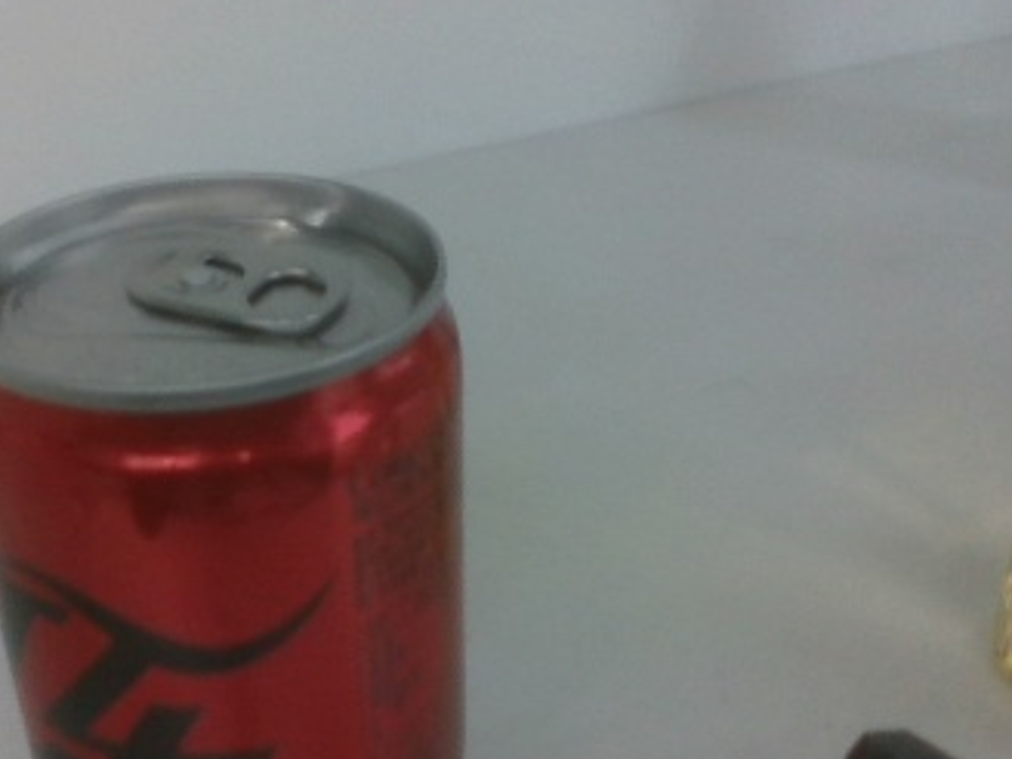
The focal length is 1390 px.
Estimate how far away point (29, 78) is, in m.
0.516
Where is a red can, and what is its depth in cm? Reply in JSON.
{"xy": [211, 609], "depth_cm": 13.6}
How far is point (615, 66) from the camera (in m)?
0.614
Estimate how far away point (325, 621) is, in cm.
14.4
